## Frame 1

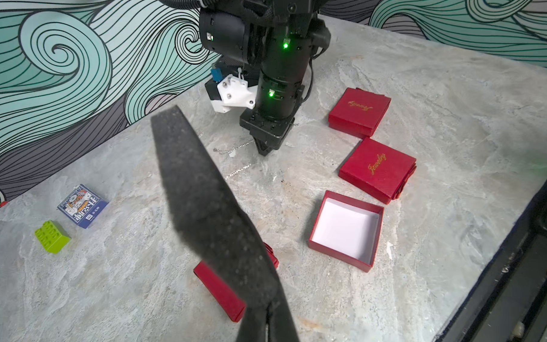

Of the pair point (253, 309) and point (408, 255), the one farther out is point (408, 255).
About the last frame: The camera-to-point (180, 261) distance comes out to 12.6in.
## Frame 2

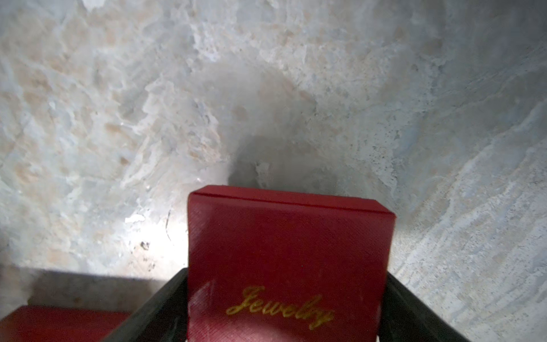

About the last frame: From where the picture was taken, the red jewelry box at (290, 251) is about 3.0in away.
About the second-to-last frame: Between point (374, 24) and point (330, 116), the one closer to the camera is point (330, 116).
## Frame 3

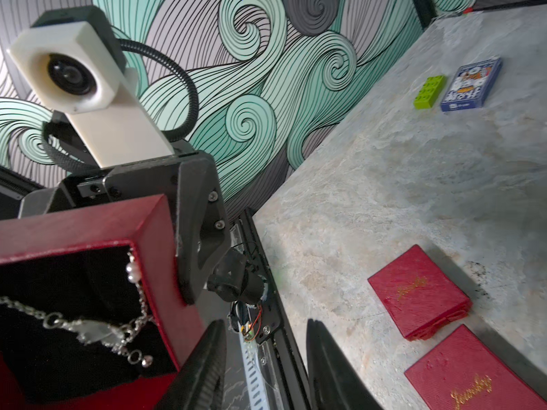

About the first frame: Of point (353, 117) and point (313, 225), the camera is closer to point (313, 225).
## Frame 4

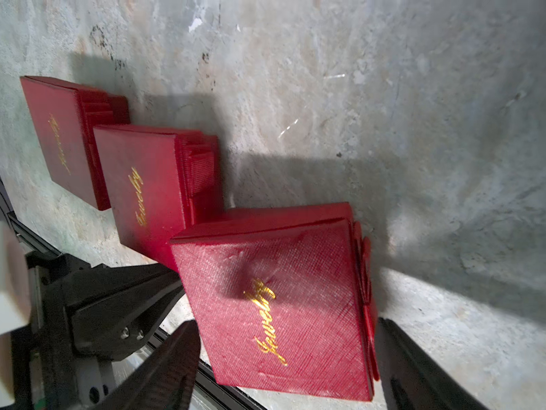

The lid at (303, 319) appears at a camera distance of 4.2in.
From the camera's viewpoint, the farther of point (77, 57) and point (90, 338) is point (77, 57).
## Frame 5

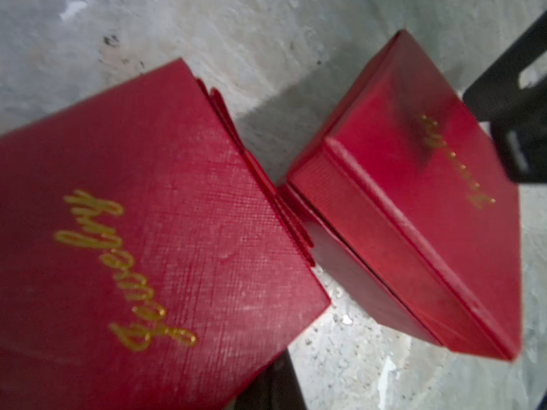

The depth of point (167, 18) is 4.3in.
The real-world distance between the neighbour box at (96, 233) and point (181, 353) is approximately 1.4in.
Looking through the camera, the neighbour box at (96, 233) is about 2.3in away.
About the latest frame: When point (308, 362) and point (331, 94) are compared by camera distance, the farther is point (331, 94).
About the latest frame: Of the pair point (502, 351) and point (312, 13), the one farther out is point (312, 13).
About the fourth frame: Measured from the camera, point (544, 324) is 3.4in away.
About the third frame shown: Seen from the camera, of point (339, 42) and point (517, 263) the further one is point (339, 42).
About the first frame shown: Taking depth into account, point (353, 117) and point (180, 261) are 15.0in apart.
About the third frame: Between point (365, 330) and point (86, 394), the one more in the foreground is point (86, 394).
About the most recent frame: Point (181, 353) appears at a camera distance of 2.3in.
